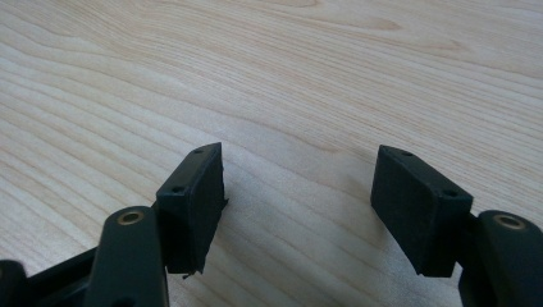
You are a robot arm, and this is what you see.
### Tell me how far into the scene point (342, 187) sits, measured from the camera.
0.111 m

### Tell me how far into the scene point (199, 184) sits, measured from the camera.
0.071 m

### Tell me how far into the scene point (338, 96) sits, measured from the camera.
0.134 m

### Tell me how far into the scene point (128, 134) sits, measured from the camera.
0.123 m

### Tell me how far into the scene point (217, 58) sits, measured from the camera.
0.147 m

